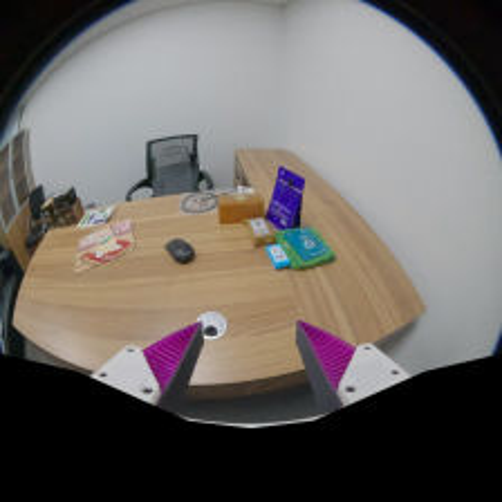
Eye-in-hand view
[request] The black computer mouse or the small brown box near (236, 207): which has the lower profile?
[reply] the black computer mouse
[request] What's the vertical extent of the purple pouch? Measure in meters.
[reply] 0.176 m
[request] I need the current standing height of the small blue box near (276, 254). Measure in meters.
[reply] 0.022 m
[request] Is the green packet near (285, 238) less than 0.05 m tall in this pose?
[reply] yes
